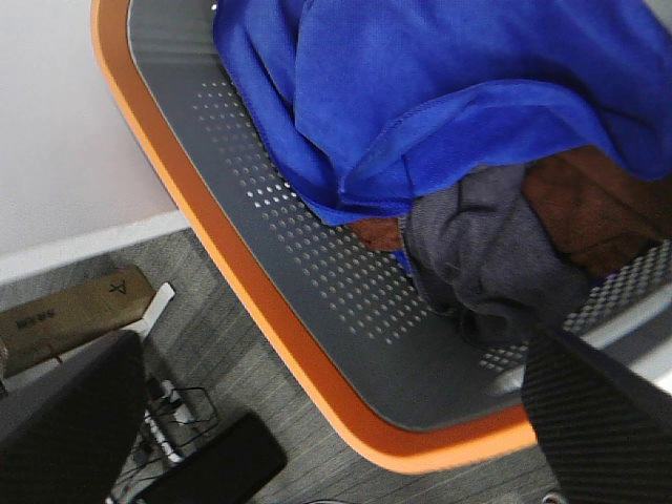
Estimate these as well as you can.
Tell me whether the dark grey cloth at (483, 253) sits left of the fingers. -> no
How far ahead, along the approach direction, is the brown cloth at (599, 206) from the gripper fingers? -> approx. 20.6 cm
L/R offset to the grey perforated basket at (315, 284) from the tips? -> left by 1.0 cm
